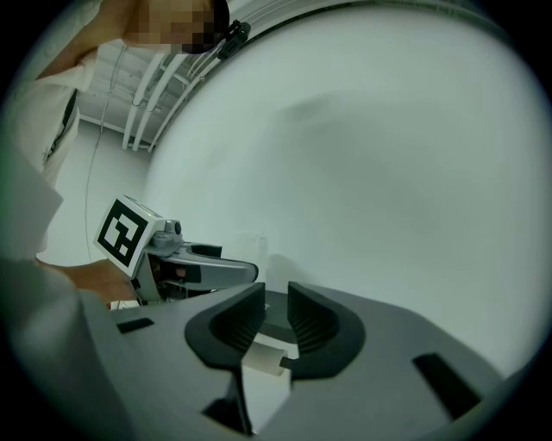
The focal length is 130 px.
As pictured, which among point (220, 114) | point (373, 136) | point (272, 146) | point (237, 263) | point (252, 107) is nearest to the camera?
point (237, 263)

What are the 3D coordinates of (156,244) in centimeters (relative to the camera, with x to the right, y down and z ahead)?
(-13.7, 2.9, 11.6)

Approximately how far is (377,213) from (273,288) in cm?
21.1

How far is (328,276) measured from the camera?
18.3cm

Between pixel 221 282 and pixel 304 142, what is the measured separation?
0.270m

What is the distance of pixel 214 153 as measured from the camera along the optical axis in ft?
1.257

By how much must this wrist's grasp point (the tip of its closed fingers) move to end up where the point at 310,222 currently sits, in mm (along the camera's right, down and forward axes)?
(63, -47, 101)

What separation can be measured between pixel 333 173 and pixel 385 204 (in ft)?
0.308

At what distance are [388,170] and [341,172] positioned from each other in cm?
7.5

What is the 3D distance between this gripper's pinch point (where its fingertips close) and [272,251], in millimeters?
126

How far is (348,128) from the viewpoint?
0.630 ft

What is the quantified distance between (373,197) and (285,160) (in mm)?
172

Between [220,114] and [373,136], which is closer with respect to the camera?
[373,136]

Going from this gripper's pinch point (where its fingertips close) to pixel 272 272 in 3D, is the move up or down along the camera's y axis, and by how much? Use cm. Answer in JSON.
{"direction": "down", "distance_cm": 4.5}

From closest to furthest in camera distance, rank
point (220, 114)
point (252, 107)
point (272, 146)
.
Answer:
point (272, 146)
point (252, 107)
point (220, 114)

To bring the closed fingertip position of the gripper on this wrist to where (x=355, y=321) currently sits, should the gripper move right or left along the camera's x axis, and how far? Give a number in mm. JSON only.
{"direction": "right", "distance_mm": 45}

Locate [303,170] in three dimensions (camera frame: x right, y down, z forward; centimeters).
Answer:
(4.8, -8.9, 22.6)

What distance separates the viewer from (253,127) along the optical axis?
0.310m

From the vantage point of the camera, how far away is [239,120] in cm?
34.9

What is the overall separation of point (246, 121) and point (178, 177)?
44.5 cm

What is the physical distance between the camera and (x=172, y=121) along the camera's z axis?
3.270 feet

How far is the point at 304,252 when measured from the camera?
206mm

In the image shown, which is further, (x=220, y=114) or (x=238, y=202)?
(x=220, y=114)

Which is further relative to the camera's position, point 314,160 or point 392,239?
point 314,160

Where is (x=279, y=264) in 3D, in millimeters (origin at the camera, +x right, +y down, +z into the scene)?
(4, 82, 223)

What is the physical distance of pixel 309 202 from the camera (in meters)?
0.214

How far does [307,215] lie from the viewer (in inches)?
8.35
